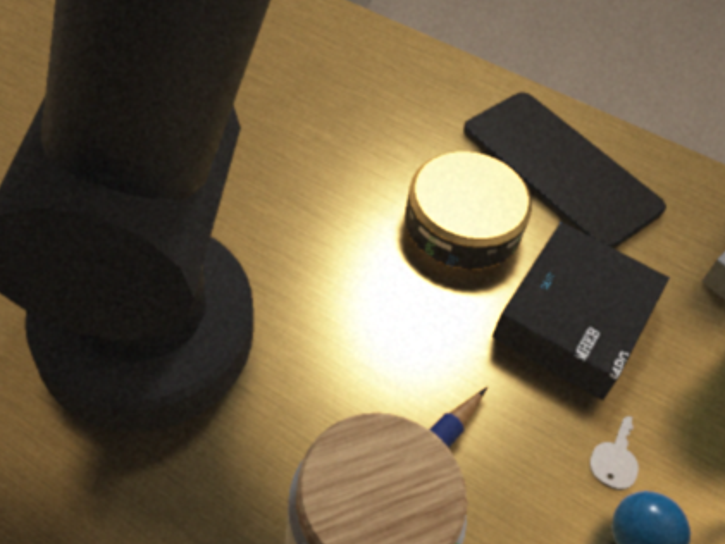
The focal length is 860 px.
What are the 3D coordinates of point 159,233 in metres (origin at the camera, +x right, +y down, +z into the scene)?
(-0.090, -0.017, 0.373)

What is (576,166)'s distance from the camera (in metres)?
0.654

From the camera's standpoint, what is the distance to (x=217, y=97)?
338 mm

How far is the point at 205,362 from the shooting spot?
1.630 feet

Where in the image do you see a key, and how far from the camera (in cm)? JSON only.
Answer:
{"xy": [615, 460], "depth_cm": 52.3}

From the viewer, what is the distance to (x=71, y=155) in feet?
1.177

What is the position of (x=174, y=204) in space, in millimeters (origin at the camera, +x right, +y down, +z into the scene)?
(-86, -31, 386)

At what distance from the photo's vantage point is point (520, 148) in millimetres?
660

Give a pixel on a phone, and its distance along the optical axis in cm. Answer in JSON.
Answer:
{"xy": [565, 169], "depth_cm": 65.1}

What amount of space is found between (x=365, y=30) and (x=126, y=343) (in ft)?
1.273

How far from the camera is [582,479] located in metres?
0.518

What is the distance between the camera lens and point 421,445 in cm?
38.0

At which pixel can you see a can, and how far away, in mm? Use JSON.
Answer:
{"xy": [467, 210], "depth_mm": 583}

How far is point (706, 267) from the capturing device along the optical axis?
62.0 centimetres
